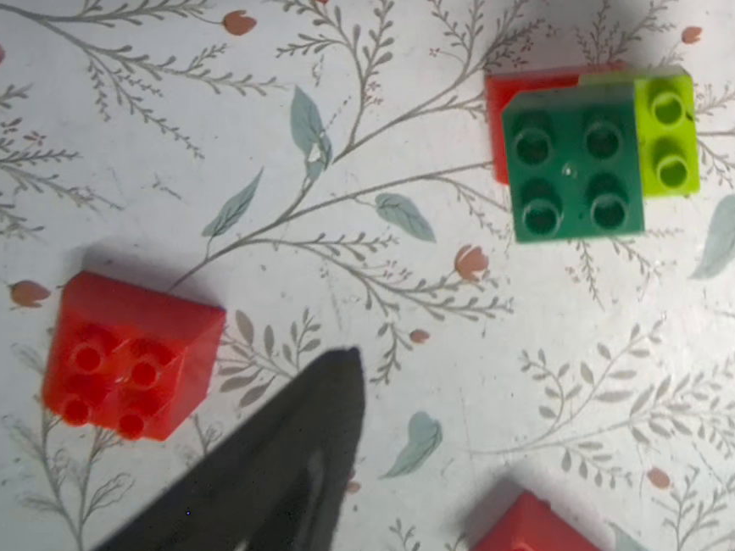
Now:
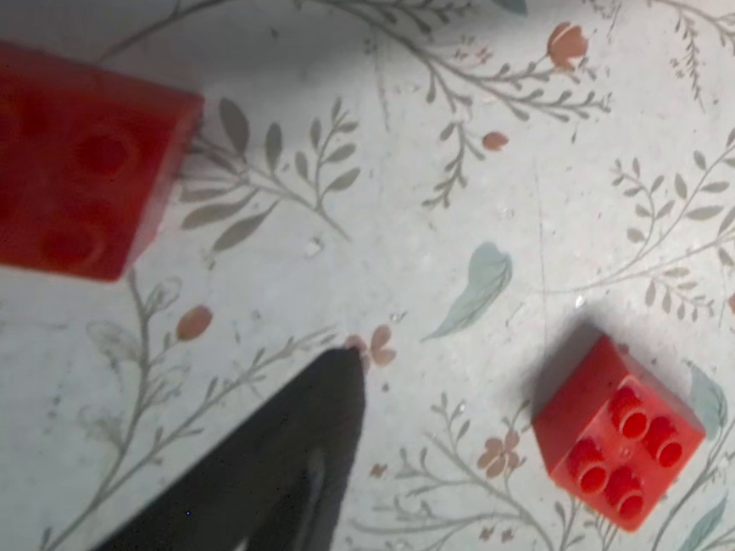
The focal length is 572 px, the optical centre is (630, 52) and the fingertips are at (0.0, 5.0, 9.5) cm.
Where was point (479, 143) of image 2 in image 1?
[407, 338]
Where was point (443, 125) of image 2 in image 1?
[380, 325]
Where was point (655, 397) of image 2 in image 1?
[580, 547]
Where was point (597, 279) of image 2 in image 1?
[515, 445]
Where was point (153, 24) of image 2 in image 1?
[195, 266]
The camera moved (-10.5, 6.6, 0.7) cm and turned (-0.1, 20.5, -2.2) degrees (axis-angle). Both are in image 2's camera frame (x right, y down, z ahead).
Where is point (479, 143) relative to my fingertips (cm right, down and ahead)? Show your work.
Same point in image 1: (407, 338)
Lens distortion: small
Without the rotation = (407, 338) rotated by (0.1, -20.5, 2.2) degrees = (104, 394)
Disparity in x = 104 − 479 = -375 px
Pixels from centre = 104 − 630 = -526 px
Depth = (focal length × move right − pixels from centre × move ahead) ÷ disparity = (572 × (-10.5) − (-526) × 0.7) ÷ (-375) = (-6006 − (-368.2)) ÷ (-375) = -5637.8 ÷ (-375) = 15.0 cm
Right of the camera ≈ -4.0 cm
Down from the camera ≈ 2.2 cm
From the fingertips = (right, down, depth) − fingertips = (-4.0, 2.2, 15.0) − (0.0, 5.0, 9.5) = (-4.0, -2.8, 5.5) cm
Would closing now pinch that exact spot? no
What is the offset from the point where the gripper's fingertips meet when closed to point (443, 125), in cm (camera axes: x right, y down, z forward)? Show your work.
Same point in image 1: (380, 325)
Lens distortion: small
Without the rotation = (380, 325) rotated by (0.1, -20.5, 2.2) degrees = (61, 383)
Disparity in x = 61 − 443 = -382 px
Pixels from centre = 61 − 630 = -569 px
Depth = (focal length × move right − pixels from centre × move ahead) ÷ disparity = (572 × (-10.5) − (-569) × 0.7) ÷ (-382) = (-6006 − (-398.3)) ÷ (-382) = -5607.7 ÷ (-382) = 14.7 cm
Right of the camera ≈ -4.8 cm
Down from the camera ≈ 1.7 cm
From the fingertips = (right, down, depth) − fingertips = (-4.8, 1.7, 14.7) − (0.0, 5.0, 9.5) = (-4.8, -3.3, 5.2) cm
Would closing now pinch that exact spot? no
